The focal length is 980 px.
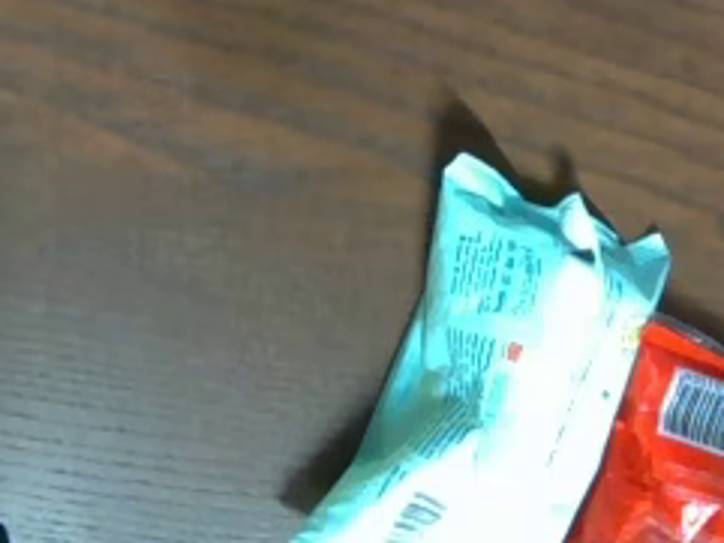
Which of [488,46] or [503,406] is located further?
[488,46]

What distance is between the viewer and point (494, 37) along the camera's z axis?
29.6 centimetres

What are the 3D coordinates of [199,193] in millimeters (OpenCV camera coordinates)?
(-46, -23, 287)

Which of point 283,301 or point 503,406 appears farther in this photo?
point 283,301

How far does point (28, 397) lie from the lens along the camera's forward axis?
28.6 cm

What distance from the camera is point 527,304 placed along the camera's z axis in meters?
0.271

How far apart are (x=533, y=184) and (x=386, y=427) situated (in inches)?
3.44

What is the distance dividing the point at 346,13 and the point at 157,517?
0.159 metres

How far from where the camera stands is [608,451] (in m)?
0.293

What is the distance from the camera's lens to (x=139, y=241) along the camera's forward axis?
28.6 cm

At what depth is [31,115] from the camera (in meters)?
0.279

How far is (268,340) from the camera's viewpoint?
0.294m

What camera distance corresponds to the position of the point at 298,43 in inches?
11.32

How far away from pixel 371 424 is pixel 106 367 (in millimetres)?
79

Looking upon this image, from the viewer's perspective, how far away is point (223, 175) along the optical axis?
28.8cm

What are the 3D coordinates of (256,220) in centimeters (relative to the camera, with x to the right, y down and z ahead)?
(-3.0, -1.5, 29.0)

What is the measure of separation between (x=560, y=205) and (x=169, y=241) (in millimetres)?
115

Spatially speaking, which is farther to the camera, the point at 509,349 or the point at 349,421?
the point at 349,421

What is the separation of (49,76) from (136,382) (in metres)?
0.091

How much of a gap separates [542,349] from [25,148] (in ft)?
0.510

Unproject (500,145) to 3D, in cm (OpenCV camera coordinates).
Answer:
(4.3, -3.9, 29.9)
